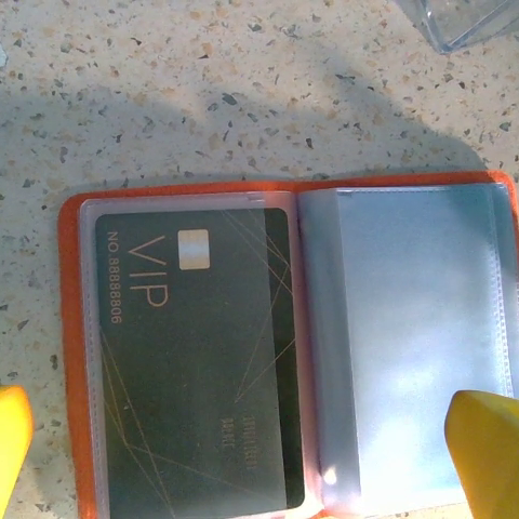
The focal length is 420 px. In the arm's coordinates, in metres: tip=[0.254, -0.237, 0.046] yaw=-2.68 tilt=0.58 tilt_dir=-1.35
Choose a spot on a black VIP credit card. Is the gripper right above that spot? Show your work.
Black VIP credit card: at (196, 303)
Spot straight below the gripper: (223, 389)
Error right in the image: about -0.008 m
Error up in the image: about 0.023 m
Image right, in the arm's axes = (cos(yaw), sin(yaw)) = (cos(-2.68), sin(-2.68)) = (-0.895, -0.445)
Image up, in the arm's axes = (-sin(yaw), cos(yaw)) = (0.445, -0.895)
Move = error right * image right + error up * image up = -0.008 * (-0.895, -0.445) + 0.023 * (0.445, -0.895) = (0.017, -0.017) m
Goal = tip + move = (0.254, -0.237) + (0.017, -0.017) = (0.271, -0.254) m
Length of the move = sqrt(0.017^2 + (-0.017)^2) = 0.024 m
Lined up (within 0.02 m)? 0.024 >= 0.02, so no
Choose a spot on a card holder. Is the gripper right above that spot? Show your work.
Card holder: at (412, 276)
Spot straight below the gripper: (223, 389)
Error right in the image: about 0.057 m
Error up in the image: about 0.032 m
Image right, in the arm's axes = (cos(yaw), sin(yaw)) = (cos(-2.68), sin(-2.68)) = (-0.895, -0.445)
Image up, in the arm's axes = (-sin(yaw), cos(yaw)) = (0.445, -0.895)
Move = error right * image right + error up * image up = 0.057 * (-0.895, -0.445) + 0.032 * (0.445, -0.895) = (-0.037, -0.054) m
Goal = tip + move = (0.254, -0.237) + (-0.037, -0.054) = (0.217, -0.291) m
Length of the move = sqrt((-0.037)^2 + (-0.054)^2) = 0.065 m
Lined up (within 0.02 m)? 0.065 >= 0.02, so no
